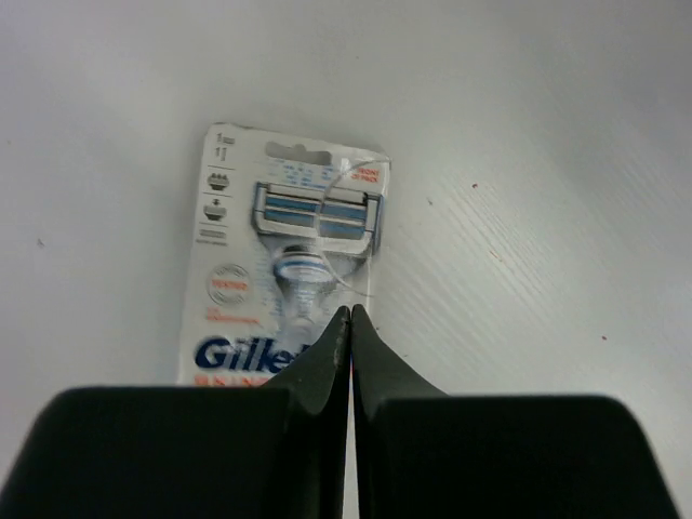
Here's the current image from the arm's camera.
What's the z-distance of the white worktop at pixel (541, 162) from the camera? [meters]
It's roughly 0.26 meters from the lens.

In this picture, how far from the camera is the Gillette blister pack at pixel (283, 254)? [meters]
The depth is 0.26 meters.

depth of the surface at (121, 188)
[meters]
It's 0.25 meters away.

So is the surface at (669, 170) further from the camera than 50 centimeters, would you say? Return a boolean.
false

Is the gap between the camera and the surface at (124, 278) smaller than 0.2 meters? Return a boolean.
false

